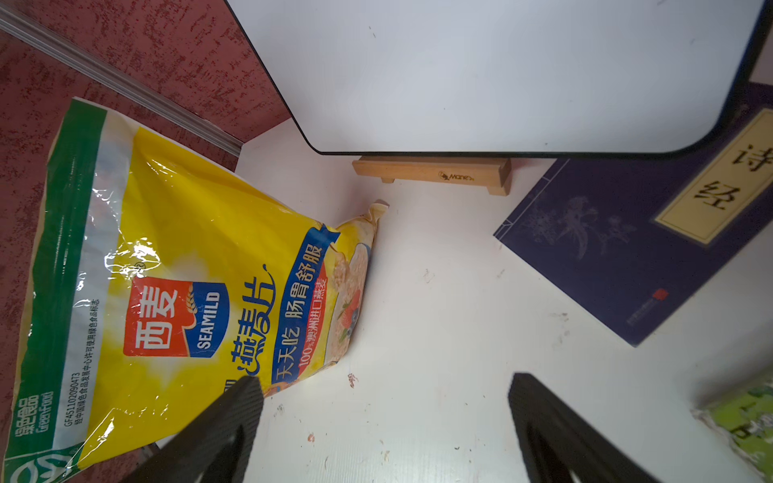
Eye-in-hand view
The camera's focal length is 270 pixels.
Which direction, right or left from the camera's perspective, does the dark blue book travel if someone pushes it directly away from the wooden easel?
right

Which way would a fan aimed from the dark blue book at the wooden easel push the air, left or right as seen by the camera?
left

